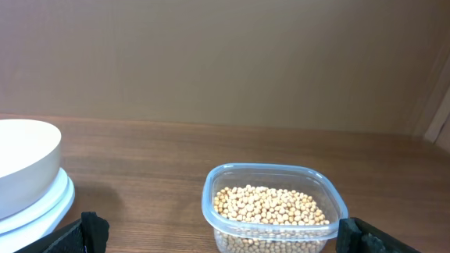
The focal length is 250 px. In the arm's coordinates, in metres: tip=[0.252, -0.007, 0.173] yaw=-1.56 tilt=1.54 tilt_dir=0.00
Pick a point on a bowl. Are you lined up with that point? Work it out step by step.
Bowl: pixel (17, 143)
Spot straight below the gripper: below the picture
Error right in the picture ≈ -0.284 m
Error up in the picture ≈ 0.244 m
Picture right, in the arm's axes = (cos(yaw), sin(yaw)) = (cos(-1.56), sin(-1.56)) = (0.011, -1.000)
Picture up, in the arm's axes = (-sin(yaw), cos(yaw)) = (1.000, 0.011)
Move = error right × picture right + error up × picture up = -0.284 × (0.011, -1.000) + 0.244 × (1.000, 0.011) = (0.241, 0.287) m
New position = tip + move = (0.252, -0.007) + (0.241, 0.287) = (0.493, 0.280) m
Distance to move = √(0.241² + 0.287²) = 0.375 m
Lined up (within 0.02 m)? 0.375 ≥ 0.02, so no
